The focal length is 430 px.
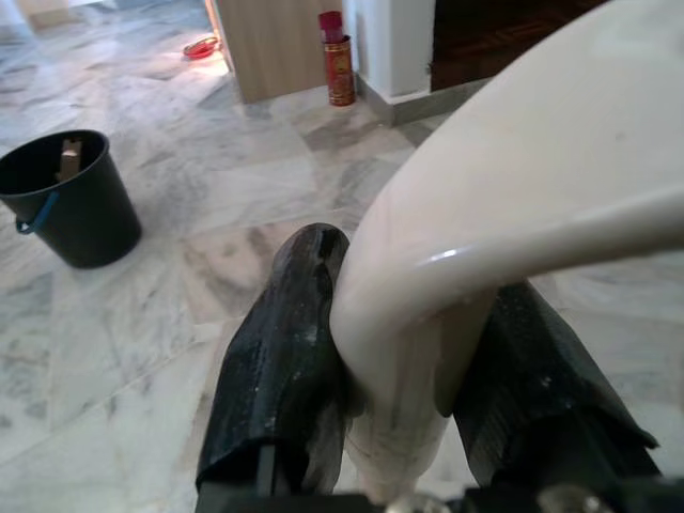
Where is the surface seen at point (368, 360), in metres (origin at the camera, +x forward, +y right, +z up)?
(0.061, 0.003, -0.015)

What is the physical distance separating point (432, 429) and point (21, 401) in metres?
1.079

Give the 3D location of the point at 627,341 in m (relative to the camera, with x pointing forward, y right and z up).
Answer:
(0.853, 0.556, -0.172)

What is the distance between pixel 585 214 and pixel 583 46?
0.027 m

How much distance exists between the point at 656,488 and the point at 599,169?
0.197 feet

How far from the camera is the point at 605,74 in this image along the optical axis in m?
0.057

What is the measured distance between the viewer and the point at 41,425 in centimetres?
84.3

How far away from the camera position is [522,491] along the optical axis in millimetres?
75

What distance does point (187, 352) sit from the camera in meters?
0.925

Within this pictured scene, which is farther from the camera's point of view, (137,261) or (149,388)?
(137,261)

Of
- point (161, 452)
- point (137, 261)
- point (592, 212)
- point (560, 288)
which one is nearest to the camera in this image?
point (592, 212)

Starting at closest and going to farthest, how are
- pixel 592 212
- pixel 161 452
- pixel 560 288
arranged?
1. pixel 592 212
2. pixel 161 452
3. pixel 560 288

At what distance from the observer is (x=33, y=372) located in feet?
3.017

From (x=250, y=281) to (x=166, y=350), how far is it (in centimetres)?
24.2

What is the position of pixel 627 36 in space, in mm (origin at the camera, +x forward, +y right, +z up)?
(57, 37, 29)

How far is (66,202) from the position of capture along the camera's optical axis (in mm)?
951

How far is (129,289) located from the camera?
3.493ft

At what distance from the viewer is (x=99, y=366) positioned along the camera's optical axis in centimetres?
91.8

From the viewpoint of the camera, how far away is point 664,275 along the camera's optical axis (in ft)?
3.124

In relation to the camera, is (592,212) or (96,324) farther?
(96,324)

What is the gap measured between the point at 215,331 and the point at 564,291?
775 mm

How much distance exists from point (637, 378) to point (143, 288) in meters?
1.087

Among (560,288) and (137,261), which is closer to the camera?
(560,288)
